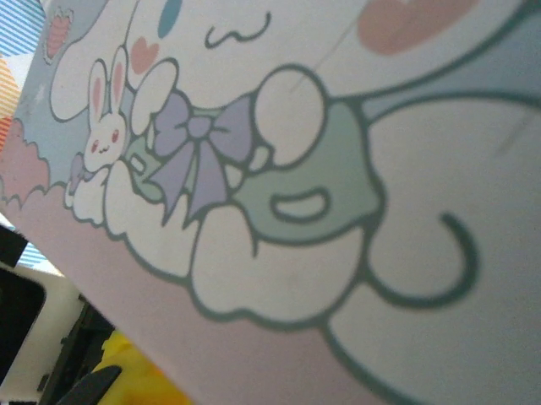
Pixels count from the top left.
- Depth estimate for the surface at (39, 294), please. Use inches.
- In this image, the depth of the surface at (39, 294) is roughly 5.1 in.
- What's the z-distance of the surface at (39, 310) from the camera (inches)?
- In this image, the depth of the surface at (39, 310) is roughly 5.1 in.
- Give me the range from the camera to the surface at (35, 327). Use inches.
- Judging by eye, the surface at (35, 327) is 5.1 in from the camera.
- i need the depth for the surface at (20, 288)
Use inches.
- From where the picture was taken, the surface at (20, 288) is about 4.8 in away.
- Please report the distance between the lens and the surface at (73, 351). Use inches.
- Measured from the camera, the surface at (73, 351) is 5.2 in away.
